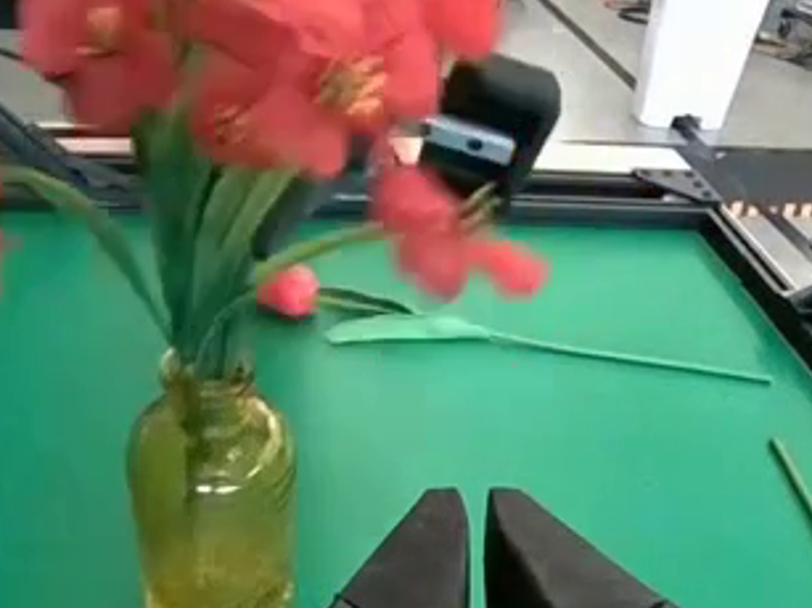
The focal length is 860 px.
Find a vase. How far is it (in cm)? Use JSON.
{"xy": [210, 461], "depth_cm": 29.6}
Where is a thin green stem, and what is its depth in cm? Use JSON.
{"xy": [781, 453], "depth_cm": 49.2}
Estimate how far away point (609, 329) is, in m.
0.585
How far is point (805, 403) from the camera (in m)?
0.535
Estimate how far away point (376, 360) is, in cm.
53.6
